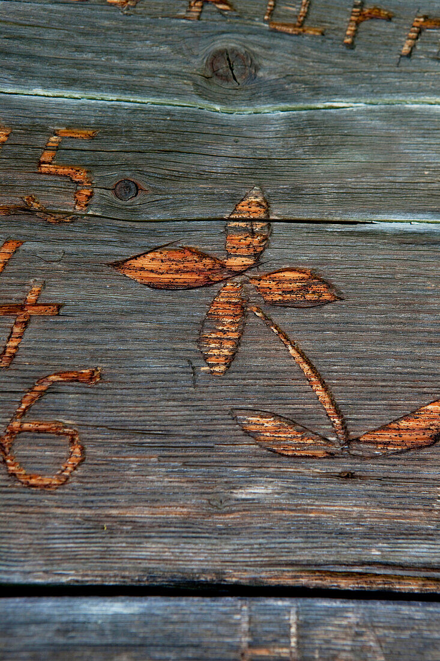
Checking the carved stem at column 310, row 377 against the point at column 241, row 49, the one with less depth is the carved stem at column 310, row 377.
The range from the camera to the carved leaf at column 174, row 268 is 0.29 m.
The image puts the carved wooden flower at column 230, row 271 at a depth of 0.29 m.
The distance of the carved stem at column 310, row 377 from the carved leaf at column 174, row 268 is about 0.08 m.
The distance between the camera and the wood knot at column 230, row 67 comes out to 0.32 m.
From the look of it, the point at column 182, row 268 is 0.29 m from the camera.
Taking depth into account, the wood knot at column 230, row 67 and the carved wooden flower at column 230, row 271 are 0.12 m apart.
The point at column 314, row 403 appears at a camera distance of 0.27 m.
